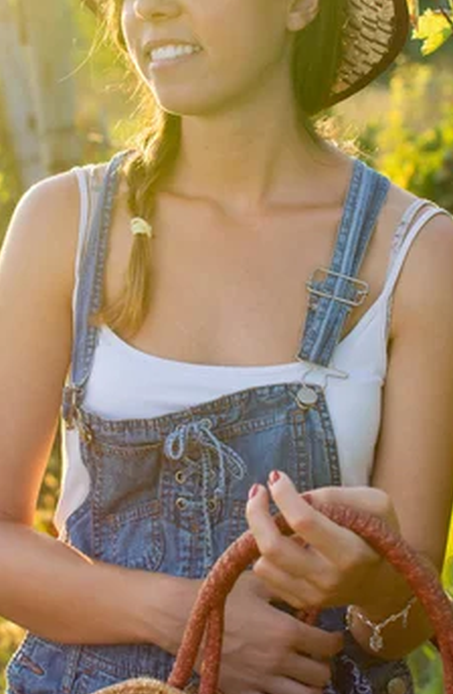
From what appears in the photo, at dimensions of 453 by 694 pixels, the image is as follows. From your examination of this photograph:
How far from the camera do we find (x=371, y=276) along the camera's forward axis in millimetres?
2039

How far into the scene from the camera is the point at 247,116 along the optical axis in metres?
2.18

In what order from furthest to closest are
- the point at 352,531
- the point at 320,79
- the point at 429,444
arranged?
the point at 320,79
the point at 429,444
the point at 352,531

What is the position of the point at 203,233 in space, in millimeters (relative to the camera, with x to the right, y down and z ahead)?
(-34, -164, 2179)

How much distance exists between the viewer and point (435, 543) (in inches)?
76.2

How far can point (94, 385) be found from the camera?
202 cm

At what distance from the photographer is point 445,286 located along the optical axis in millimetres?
2003

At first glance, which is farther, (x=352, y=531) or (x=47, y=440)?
(x=47, y=440)

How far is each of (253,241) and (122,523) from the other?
443mm

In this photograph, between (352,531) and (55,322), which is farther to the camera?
(55,322)

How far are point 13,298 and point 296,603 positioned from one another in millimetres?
636

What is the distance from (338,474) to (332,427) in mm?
61

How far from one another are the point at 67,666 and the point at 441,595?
0.72 meters

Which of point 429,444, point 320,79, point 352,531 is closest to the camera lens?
point 352,531

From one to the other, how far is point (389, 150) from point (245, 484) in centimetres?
509

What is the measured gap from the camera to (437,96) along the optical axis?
11.4 metres

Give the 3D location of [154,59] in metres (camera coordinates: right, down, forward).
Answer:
(-0.10, -0.39, 2.04)

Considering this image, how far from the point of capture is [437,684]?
11.5 ft

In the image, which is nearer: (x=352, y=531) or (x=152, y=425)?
(x=352, y=531)

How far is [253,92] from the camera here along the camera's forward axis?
7.10ft

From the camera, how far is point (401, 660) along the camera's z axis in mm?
2050

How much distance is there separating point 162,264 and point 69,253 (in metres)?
0.14

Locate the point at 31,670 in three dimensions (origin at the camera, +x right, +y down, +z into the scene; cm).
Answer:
(-26, 43, 203)
